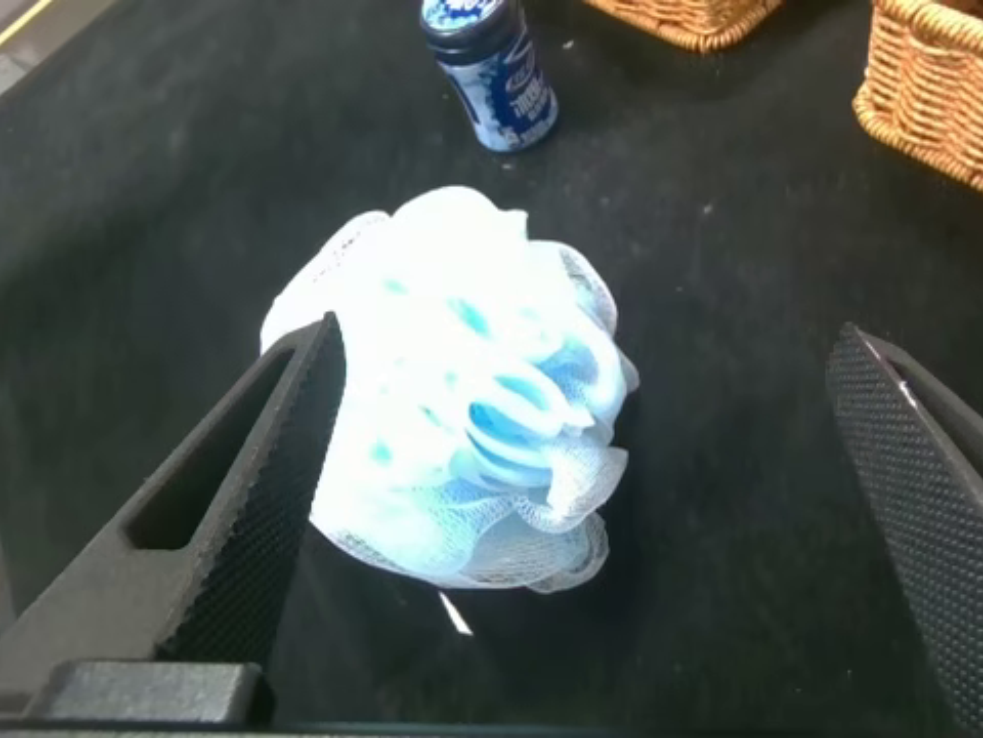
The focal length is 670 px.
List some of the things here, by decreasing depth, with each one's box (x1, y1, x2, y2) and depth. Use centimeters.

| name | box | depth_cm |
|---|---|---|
| blue bottle | [422, 0, 559, 152] | 31.3 |
| white mesh bath sponge | [260, 187, 639, 592] | 19.9 |

